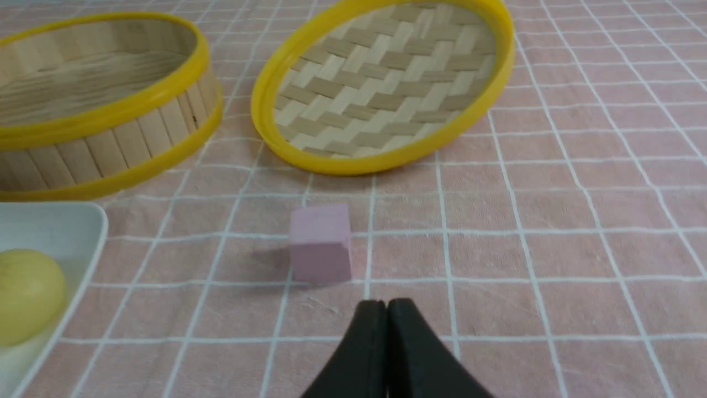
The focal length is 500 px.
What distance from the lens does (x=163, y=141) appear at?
1.272ft

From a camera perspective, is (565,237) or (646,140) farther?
(646,140)

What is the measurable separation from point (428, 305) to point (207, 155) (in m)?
0.232

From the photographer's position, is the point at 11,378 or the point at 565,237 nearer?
the point at 11,378

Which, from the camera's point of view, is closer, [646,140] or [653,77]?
[646,140]

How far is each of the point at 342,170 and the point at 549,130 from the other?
0.174 metres

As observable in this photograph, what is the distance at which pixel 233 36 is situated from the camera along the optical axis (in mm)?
610

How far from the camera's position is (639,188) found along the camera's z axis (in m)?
0.342

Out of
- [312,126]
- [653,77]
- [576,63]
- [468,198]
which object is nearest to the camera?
[468,198]

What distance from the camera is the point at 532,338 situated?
0.259 metres

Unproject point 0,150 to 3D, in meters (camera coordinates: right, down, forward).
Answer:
(-0.245, -0.039, 0.338)

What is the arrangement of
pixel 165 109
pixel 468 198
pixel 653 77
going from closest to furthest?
pixel 468 198, pixel 165 109, pixel 653 77

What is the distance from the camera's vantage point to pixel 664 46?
51.0 centimetres

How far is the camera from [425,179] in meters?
0.367

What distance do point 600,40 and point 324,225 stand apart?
412 mm

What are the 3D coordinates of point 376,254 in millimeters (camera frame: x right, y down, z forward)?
(8, 29, 312)

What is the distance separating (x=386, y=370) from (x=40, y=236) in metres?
0.323

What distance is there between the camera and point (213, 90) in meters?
0.442

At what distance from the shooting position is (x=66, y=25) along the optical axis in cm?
48.9

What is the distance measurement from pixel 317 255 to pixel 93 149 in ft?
0.635

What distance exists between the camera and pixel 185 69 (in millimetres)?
392

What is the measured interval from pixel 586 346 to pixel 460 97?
0.665 feet

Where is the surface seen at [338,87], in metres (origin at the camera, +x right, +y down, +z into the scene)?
(-0.023, -0.110, 0.455)
